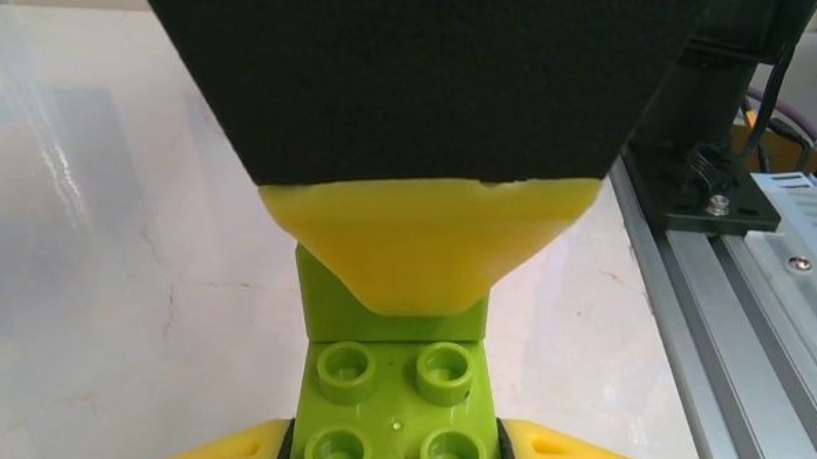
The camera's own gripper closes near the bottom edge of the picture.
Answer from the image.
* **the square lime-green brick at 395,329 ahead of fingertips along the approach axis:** 0.010 m.
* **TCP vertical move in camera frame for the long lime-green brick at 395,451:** Up.
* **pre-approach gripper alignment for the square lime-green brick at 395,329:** Left: 0.000 m, up: 0.019 m.
